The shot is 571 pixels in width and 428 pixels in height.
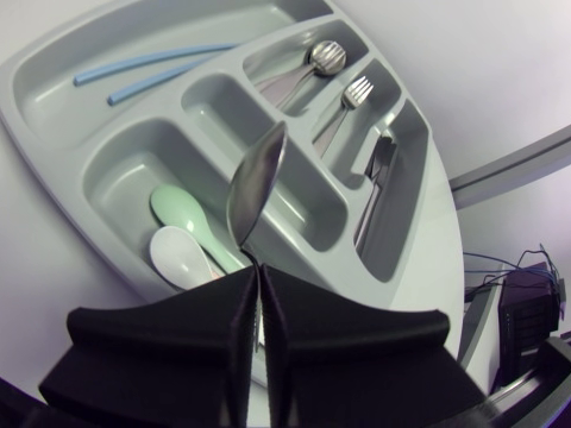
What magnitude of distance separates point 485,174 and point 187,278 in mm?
580

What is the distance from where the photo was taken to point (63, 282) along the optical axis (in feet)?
0.328

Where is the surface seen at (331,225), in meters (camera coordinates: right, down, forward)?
(0.030, 0.008, 0.178)

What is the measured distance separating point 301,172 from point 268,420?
0.557 ft

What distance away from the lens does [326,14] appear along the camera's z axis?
270 millimetres

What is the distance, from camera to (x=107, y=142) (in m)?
0.101

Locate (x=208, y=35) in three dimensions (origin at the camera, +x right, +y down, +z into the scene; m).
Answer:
(-0.068, -0.165, 0.202)

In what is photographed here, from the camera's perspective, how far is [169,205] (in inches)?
5.46

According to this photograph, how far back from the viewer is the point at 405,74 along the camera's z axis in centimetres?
55.3

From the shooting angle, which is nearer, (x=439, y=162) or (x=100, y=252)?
(x=100, y=252)

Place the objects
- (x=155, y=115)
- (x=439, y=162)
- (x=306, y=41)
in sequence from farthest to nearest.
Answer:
(x=439, y=162) > (x=306, y=41) > (x=155, y=115)

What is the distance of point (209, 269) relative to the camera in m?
0.143

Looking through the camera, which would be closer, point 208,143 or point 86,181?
point 86,181

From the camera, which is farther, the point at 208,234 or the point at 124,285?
the point at 208,234

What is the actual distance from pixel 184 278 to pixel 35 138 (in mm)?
105

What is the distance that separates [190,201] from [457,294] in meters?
0.449

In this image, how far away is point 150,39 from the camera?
0.526 ft

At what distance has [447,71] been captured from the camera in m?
0.499

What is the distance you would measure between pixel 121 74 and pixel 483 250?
120.2 centimetres

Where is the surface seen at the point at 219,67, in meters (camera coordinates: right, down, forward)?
(-0.038, -0.087, 0.140)

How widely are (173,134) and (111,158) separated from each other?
0.114 ft

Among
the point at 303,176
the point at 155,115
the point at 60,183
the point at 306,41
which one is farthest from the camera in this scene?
the point at 306,41

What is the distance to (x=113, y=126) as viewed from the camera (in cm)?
10.3
